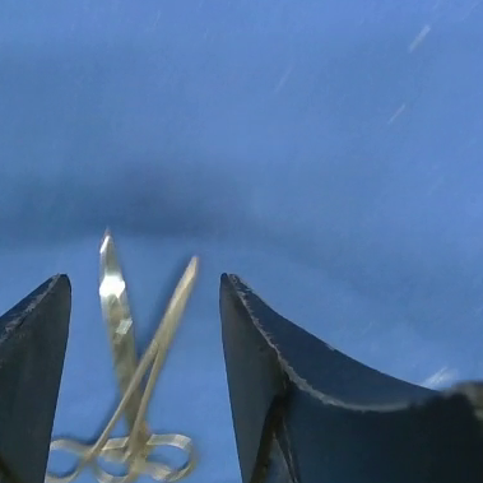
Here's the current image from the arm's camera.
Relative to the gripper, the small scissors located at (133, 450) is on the left.
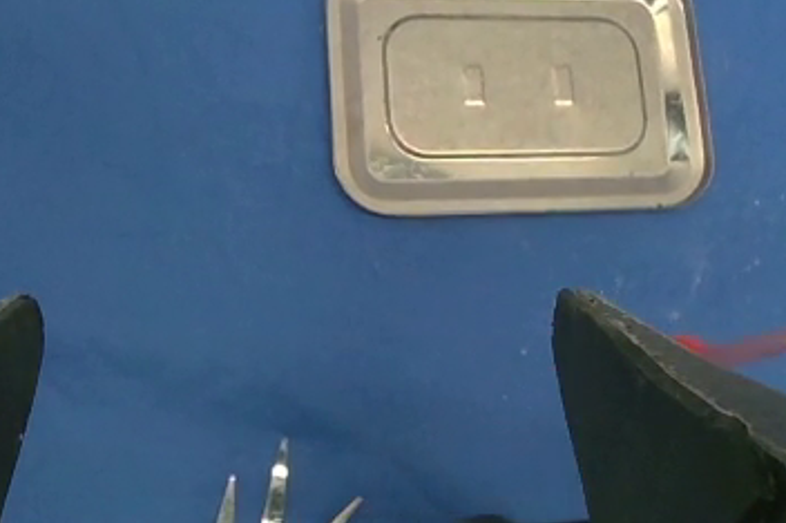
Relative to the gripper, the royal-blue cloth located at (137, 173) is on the left.
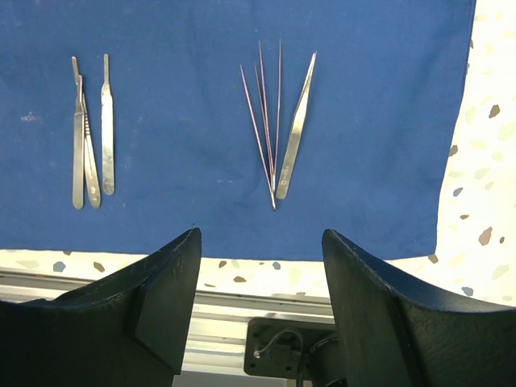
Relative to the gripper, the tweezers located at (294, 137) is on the right.
